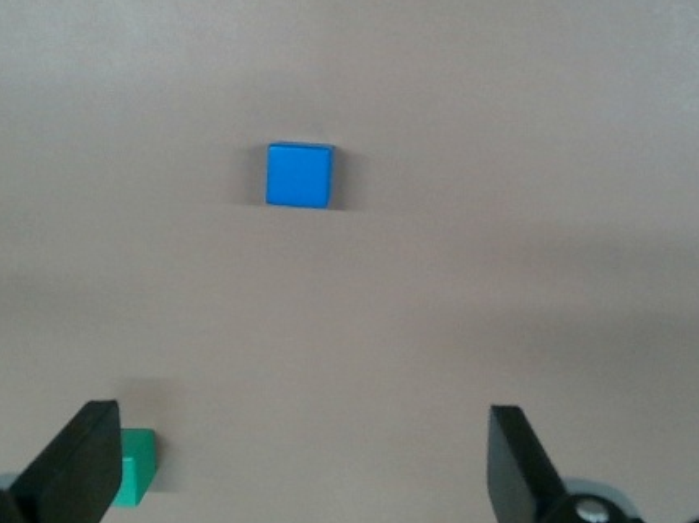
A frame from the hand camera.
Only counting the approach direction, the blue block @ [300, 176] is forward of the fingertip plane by 36 centimetres.
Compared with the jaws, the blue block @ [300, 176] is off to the left.
